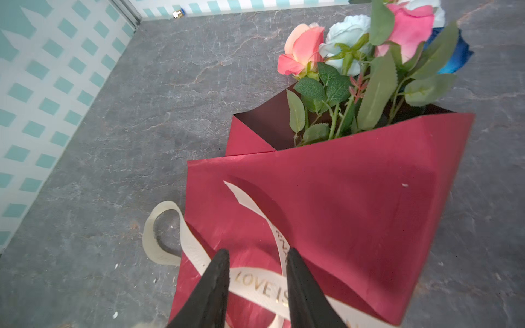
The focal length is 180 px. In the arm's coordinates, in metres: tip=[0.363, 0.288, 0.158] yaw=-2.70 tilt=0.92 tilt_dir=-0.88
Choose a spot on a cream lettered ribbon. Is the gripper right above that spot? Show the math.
Cream lettered ribbon: at (259, 285)
Spot straight below the gripper: (284, 253)
Offset right in the picture ~ -0.019 m
Offset up in the picture ~ -0.021 m
Picture right, in the arm's axes = (cos(yaw), sin(yaw)) = (cos(-2.70), sin(-2.70)) = (-0.904, -0.427)
Picture up, in the arm's axes = (-sin(yaw), cos(yaw)) = (0.427, -0.904)
Move = offset right * picture right + offset up * picture up = -0.019 * (-0.904, -0.427) + (-0.021) * (0.427, -0.904) = (0.008, 0.027) m
Goal = tip + move = (0.363, 0.288) + (0.008, 0.027) = (0.371, 0.315) m
Distance to move = sqrt(0.008**2 + 0.027**2) = 0.028 m
Lined up (within 0.02 m)? 0.028 >= 0.02, so no
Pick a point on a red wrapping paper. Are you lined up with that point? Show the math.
Red wrapping paper: at (352, 195)
Spot straight below the gripper: (284, 253)
Offset right in the picture ~ 0.065 m
Offset up in the picture ~ 0.044 m
Picture right, in the arm's axes = (cos(yaw), sin(yaw)) = (cos(-2.70), sin(-2.70)) = (-0.904, -0.427)
Picture up, in the arm's axes = (-sin(yaw), cos(yaw)) = (0.427, -0.904)
Move = offset right * picture right + offset up * picture up = 0.065 * (-0.904, -0.427) + 0.044 * (0.427, -0.904) = (-0.040, -0.068) m
Goal = tip + move = (0.363, 0.288) + (-0.040, -0.068) = (0.323, 0.220) m
Distance to move = sqrt((-0.040)**2 + (-0.068)**2) = 0.079 m
Lined up (within 0.02 m)? 0.079 >= 0.02, so no
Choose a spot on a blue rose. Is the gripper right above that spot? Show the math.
Blue rose: at (462, 55)
Spot straight below the gripper: (284, 253)
Offset right in the picture ~ 0.193 m
Offset up in the picture ~ 0.172 m
Picture right, in the arm's axes = (cos(yaw), sin(yaw)) = (cos(-2.70), sin(-2.70)) = (-0.904, -0.427)
Picture up, in the arm's axes = (-sin(yaw), cos(yaw)) = (0.427, -0.904)
Move = offset right * picture right + offset up * picture up = 0.193 * (-0.904, -0.427) + 0.172 * (0.427, -0.904) = (-0.101, -0.238) m
Goal = tip + move = (0.363, 0.288) + (-0.101, -0.238) = (0.262, 0.050) m
Distance to move = sqrt((-0.101)**2 + (-0.238)**2) = 0.259 m
Lined up (within 0.02 m)? 0.259 >= 0.02, so no
